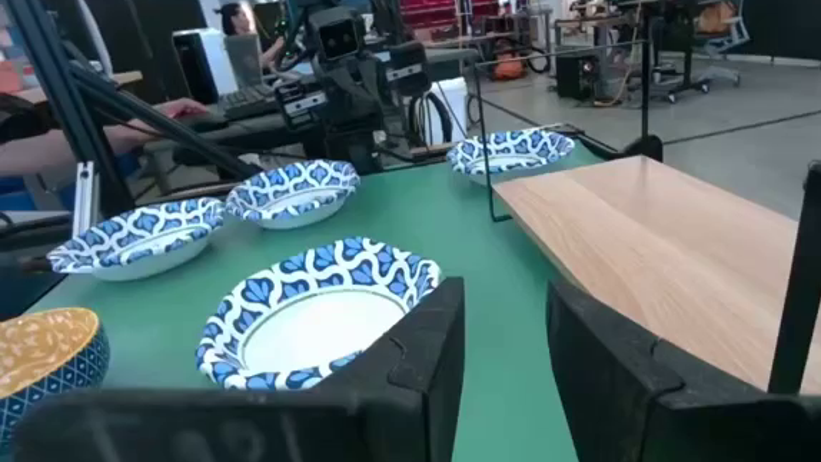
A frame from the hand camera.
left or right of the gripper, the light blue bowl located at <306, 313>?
left
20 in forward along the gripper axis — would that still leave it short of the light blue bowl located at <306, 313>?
no
